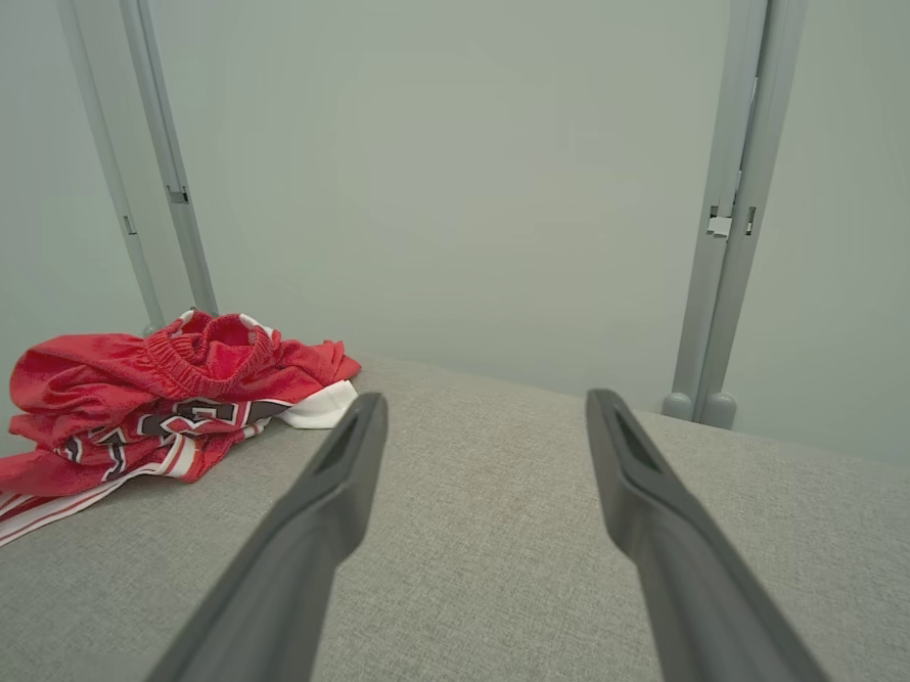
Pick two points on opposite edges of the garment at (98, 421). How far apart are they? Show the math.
Actual size ≈ 10.8 cm
Edge pixels: (65, 336), (123, 484)
Size in the image = √((123 - 65)² + (484 - 336)²) = 159 px
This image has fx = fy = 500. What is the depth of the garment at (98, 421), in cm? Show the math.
Depth = focal length × actual size / size in the image = 500 × 10.8 / 159 = 34.0 cm
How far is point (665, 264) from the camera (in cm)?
65.5
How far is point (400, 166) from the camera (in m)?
0.756
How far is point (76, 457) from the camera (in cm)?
32.5
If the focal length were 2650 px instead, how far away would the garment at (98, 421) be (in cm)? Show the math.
Depth = focal length × actual size / size in the image = 2650 × 10.8 / 159 = 180.0 cm
